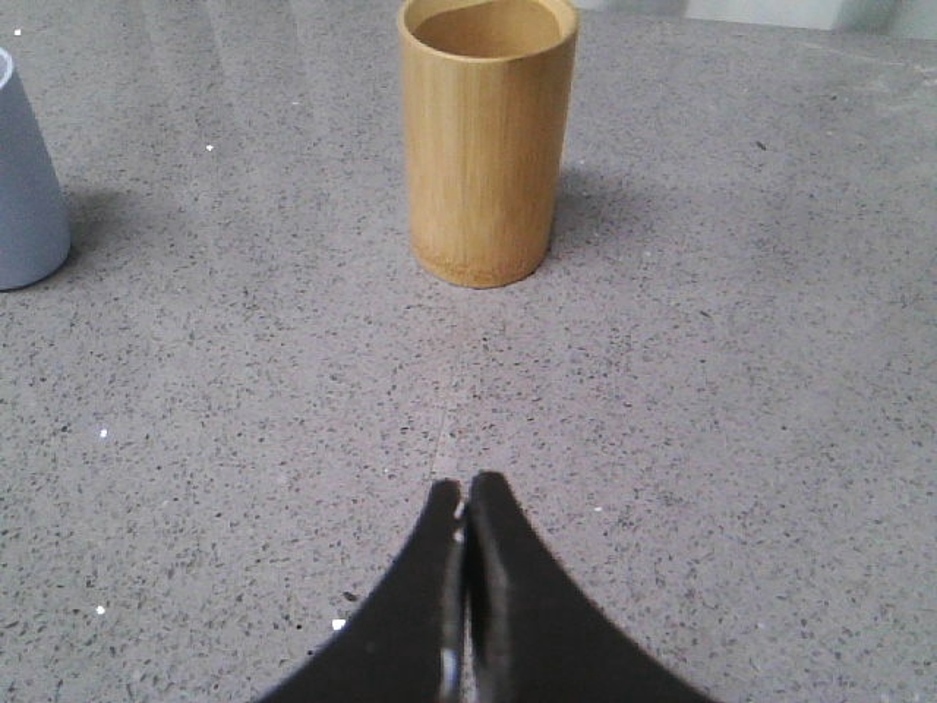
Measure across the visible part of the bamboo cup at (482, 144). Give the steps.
Real span ~ 7.6 cm
Opposite edges: (404, 144), (562, 144)
Apparent span = 562 - 404 = 158 px
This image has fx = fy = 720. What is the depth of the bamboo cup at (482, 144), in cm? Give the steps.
Distance from the camera = focal length * real span / apparent span = 720 * 7.6 / 158 = 34.6 cm
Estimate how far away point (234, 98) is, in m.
0.514
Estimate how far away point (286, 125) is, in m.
0.493
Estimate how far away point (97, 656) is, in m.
0.256
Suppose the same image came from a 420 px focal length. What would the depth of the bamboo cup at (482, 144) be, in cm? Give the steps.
Distance from the camera = focal length * real span / apparent span = 420 * 7.6 / 158 = 20.2 cm
